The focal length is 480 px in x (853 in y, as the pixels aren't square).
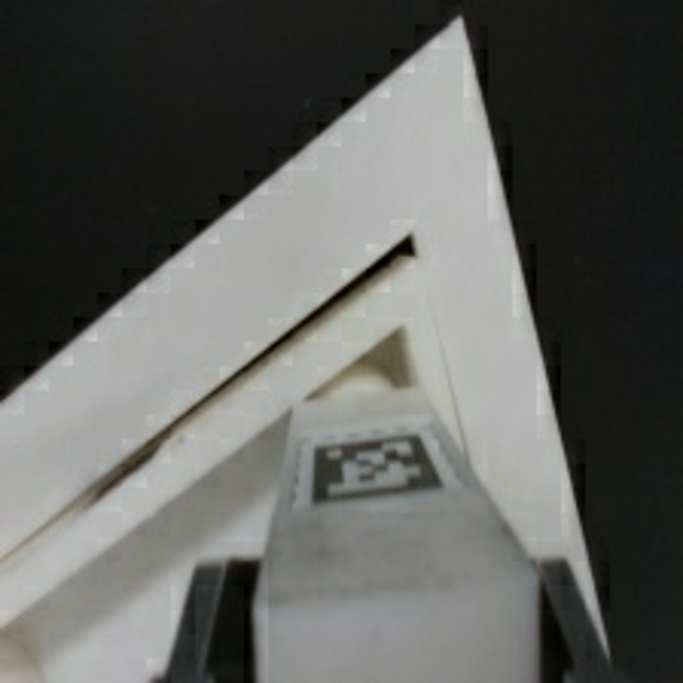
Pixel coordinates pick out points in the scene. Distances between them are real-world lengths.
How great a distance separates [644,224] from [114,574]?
0.562 feet

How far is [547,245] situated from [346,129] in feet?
0.217

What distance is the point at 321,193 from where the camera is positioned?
114 mm

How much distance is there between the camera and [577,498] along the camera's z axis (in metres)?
0.147

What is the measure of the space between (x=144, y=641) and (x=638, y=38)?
0.180 meters

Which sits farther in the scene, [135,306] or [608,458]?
[608,458]

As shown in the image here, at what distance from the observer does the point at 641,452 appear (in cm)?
14.5

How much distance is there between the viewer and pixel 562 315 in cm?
14.3

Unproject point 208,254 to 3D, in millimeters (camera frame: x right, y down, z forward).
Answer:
(-33, -11, 117)

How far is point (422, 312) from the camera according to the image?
0.378ft

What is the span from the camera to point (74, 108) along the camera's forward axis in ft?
0.474

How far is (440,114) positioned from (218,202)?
0.069m

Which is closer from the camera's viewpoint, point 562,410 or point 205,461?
point 205,461

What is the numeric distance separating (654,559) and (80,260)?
0.182m

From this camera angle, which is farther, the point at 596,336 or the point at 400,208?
the point at 596,336

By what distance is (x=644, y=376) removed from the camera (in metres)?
0.143

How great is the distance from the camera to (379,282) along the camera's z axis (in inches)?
4.55

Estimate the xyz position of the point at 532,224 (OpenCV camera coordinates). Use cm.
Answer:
(5.4, -1.8, 14.1)

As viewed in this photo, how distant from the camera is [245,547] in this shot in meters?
0.151

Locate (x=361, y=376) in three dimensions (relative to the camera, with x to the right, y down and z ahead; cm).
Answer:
(0.4, 0.6, 12.1)
